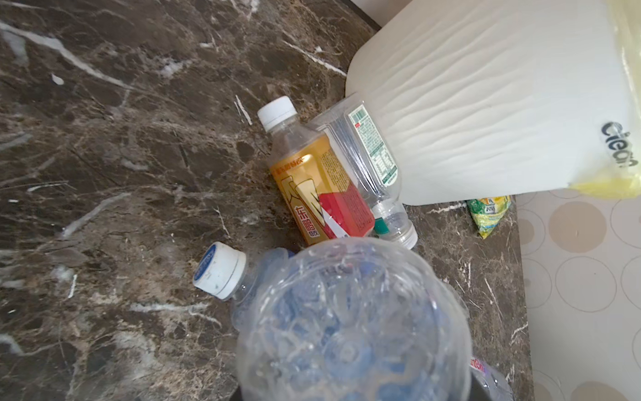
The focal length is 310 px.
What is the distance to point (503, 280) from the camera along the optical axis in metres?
0.546

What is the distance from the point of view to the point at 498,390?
37.2 centimetres

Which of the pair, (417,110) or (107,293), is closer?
(107,293)

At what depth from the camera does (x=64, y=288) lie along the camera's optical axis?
19.8 cm

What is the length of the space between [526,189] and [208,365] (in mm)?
307

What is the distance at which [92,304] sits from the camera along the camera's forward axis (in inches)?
8.05

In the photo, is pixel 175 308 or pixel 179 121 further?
pixel 179 121

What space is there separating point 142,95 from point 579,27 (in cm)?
29.6

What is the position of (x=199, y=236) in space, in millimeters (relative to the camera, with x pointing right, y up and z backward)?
(-89, -25, -246)

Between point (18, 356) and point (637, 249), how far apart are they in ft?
2.731

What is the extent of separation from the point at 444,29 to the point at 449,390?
0.264 m

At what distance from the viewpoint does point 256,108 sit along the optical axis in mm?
292

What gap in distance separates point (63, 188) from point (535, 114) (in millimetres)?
316

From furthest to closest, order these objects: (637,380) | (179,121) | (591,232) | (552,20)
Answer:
1. (591,232)
2. (637,380)
3. (179,121)
4. (552,20)

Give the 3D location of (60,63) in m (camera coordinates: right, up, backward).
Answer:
(-0.162, 0.081, -0.214)

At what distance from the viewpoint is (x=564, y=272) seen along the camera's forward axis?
60.5cm

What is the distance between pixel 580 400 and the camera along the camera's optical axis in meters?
0.547

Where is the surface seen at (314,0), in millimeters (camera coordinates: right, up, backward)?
(-5, 218, -358)

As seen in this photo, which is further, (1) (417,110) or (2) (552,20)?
(1) (417,110)

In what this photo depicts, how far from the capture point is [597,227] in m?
0.572

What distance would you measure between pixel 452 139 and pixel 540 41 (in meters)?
0.094

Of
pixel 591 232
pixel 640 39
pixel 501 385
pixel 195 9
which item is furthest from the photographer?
pixel 591 232

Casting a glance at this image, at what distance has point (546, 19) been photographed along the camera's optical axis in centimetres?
18.4
